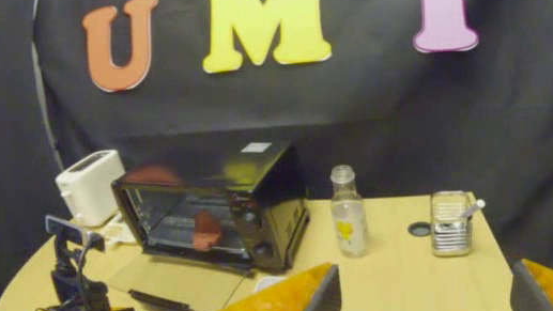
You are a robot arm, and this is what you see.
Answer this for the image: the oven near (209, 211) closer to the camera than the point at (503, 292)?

no

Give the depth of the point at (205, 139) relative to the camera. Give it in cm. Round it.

Around 99 cm.

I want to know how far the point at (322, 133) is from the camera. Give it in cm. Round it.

Estimated at 89 cm.

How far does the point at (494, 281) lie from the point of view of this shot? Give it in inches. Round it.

Maybe 17 in.

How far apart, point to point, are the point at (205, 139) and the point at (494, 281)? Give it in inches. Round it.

33 in or so.

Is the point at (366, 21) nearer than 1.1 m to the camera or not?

yes

